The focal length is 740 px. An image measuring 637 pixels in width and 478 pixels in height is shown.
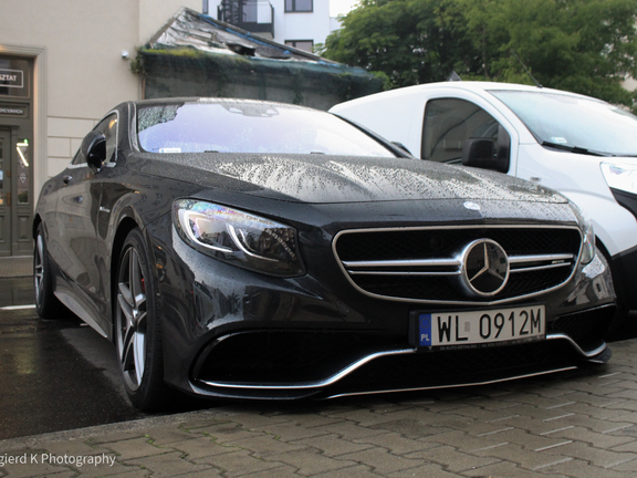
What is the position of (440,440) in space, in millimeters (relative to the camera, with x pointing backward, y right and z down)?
(-2423, 402, 663)

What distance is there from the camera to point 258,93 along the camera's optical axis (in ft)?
47.8

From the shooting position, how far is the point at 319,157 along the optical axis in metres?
3.56

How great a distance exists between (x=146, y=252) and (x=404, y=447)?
1.26 meters

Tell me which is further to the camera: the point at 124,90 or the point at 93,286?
the point at 124,90

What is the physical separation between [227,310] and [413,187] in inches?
37.8

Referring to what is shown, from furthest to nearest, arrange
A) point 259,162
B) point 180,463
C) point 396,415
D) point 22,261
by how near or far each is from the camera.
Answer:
point 22,261
point 259,162
point 396,415
point 180,463

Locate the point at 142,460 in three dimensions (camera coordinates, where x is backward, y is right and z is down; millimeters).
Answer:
(-2282, -542, 681)

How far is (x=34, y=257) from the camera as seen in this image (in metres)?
5.98

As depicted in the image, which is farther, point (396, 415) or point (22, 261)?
point (22, 261)

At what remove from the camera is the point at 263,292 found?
2603 mm

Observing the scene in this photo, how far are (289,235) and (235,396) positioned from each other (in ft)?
2.00

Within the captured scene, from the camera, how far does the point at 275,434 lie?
2530 mm

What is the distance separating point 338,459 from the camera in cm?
226

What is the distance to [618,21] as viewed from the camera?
17965 mm

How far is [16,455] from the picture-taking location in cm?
234

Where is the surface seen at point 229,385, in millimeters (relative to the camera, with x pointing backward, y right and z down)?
(-2662, -320, 526)

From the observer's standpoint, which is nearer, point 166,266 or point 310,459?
point 310,459

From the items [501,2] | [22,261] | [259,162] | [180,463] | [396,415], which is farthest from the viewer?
[501,2]

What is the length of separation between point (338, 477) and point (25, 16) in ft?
42.1

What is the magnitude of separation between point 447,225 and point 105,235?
167cm

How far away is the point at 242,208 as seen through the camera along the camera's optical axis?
2726mm

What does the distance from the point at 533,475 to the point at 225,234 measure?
4.32ft
